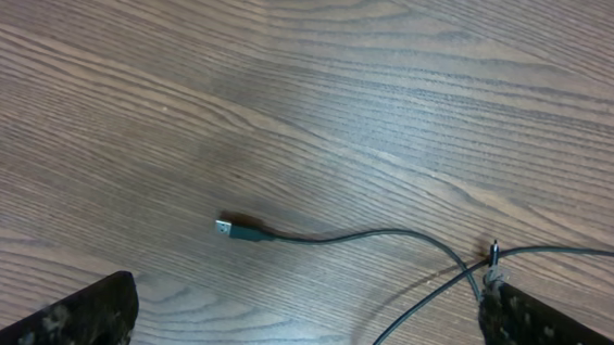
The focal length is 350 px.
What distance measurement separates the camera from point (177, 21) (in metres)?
0.287

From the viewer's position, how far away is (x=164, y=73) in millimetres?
291

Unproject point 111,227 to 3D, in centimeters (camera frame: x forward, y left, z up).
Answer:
(30.1, 16.6, -4.6)

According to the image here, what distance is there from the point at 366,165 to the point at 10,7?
1.035 feet

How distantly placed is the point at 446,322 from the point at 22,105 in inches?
15.98

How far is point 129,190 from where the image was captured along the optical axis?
299mm

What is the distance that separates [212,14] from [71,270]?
0.247 metres

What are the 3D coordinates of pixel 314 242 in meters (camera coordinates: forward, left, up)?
(0.305, -0.007, -0.060)

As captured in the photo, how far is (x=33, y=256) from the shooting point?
0.992 feet

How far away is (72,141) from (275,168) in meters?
0.170

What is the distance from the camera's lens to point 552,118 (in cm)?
29.9

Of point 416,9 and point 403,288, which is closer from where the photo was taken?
point 416,9

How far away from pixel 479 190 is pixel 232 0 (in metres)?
0.263

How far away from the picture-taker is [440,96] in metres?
0.296

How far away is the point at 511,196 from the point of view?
304 mm

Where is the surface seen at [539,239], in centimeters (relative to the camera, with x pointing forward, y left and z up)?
(30.8, -20.7, -6.0)

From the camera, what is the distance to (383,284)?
1.014 ft

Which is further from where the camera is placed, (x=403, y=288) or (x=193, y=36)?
(x=403, y=288)

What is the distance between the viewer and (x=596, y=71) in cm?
29.6

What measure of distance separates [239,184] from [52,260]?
173 mm
